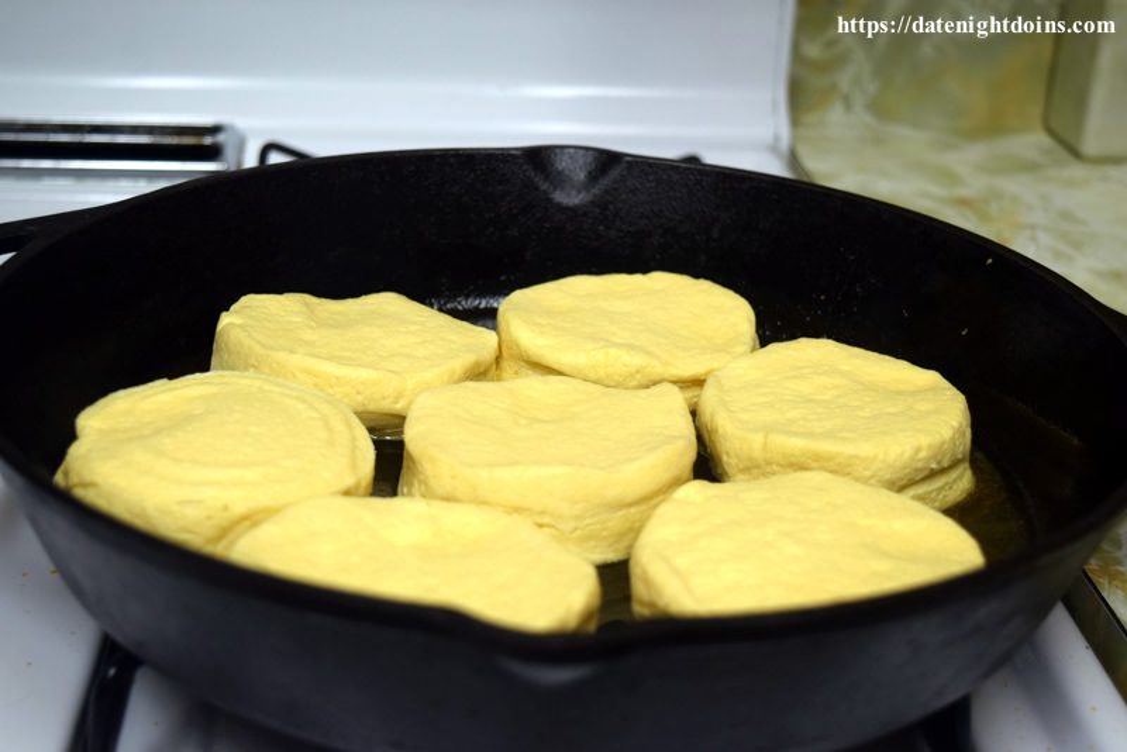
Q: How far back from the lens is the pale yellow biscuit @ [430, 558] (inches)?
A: 14.8 in
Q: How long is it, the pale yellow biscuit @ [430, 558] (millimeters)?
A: 72 mm
